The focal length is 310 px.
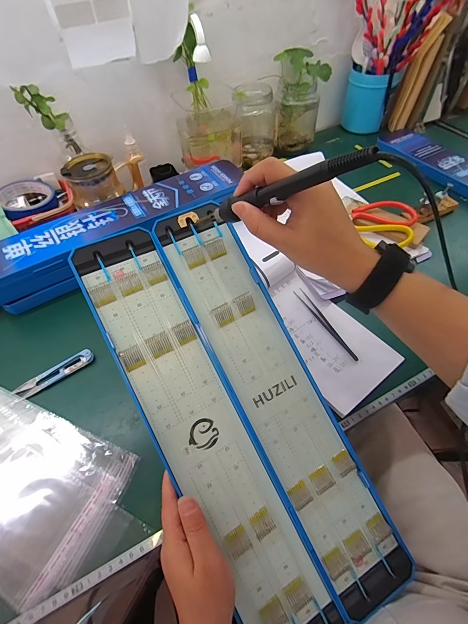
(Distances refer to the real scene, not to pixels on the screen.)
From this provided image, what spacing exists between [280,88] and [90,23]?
40.6cm

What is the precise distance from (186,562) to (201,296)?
0.240 meters

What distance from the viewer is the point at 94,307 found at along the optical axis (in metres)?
0.306

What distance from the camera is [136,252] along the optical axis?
333 mm

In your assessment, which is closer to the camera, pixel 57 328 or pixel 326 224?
pixel 326 224

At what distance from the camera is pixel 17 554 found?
0.293 meters

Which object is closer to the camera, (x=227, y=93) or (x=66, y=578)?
(x=66, y=578)

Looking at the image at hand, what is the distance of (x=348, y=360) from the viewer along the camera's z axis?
393 mm

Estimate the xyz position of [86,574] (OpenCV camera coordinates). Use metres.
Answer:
(-0.134, 0.239, 0.282)

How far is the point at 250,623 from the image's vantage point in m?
0.281

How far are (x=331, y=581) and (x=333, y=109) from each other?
3.031ft

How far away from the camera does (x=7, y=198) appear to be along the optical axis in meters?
0.547

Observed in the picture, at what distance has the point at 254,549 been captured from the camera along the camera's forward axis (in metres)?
0.296

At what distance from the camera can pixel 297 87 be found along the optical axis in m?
0.636

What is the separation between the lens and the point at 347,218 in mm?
259

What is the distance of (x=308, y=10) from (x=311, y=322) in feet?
2.115

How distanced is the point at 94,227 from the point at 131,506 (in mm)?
379

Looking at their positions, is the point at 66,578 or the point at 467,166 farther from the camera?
the point at 467,166

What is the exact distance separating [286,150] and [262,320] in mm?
544

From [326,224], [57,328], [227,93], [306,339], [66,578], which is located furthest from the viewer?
[227,93]

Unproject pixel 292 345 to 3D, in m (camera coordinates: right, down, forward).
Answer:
(0.066, 0.038, 0.348)

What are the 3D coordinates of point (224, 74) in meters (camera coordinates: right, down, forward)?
(-0.018, -0.457, 0.594)

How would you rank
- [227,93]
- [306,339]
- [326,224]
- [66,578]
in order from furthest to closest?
1. [227,93]
2. [306,339]
3. [66,578]
4. [326,224]
